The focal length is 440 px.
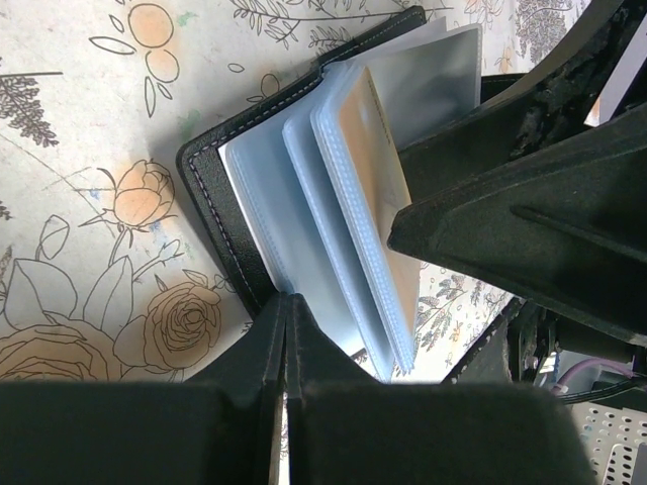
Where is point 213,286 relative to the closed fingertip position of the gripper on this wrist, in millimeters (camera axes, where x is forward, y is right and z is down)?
(-16, -22, -7)

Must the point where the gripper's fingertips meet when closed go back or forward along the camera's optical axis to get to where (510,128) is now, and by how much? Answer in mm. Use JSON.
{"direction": "forward", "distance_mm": 27}

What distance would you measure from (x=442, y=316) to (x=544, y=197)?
14.4 centimetres

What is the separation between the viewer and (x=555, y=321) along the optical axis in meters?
0.392

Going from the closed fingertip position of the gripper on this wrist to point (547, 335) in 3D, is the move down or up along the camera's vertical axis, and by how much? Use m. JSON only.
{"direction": "down", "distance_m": 0.059}

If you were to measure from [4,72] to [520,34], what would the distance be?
32.9 cm

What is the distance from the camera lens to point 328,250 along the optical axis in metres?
0.137

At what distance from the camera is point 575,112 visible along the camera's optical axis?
0.555ft

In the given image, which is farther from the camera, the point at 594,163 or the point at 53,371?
the point at 594,163

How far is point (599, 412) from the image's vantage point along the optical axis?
0.529 m

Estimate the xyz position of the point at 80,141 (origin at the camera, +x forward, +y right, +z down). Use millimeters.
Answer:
(99, -58, -24)

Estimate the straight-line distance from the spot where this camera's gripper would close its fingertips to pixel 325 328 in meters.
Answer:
0.017

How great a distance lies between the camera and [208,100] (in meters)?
0.125

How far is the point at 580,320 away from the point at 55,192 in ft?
0.483

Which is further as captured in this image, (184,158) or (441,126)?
(441,126)

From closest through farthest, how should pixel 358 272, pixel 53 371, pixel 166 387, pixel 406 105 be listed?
pixel 166 387
pixel 53 371
pixel 358 272
pixel 406 105

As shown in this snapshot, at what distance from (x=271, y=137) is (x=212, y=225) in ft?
0.102

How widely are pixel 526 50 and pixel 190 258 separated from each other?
1.032 feet

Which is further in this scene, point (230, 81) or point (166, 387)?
point (230, 81)

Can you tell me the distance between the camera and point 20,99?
0.292 ft

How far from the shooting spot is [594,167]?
122 mm

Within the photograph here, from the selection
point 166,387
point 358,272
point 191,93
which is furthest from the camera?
point 358,272

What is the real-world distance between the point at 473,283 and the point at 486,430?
27.1 centimetres

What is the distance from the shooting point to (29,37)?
89 millimetres

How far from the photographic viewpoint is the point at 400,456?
0.031 m

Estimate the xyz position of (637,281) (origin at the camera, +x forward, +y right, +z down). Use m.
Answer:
(0.134, 0.093, 0.012)

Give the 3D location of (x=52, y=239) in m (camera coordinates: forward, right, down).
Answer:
(0.096, -0.063, -0.001)
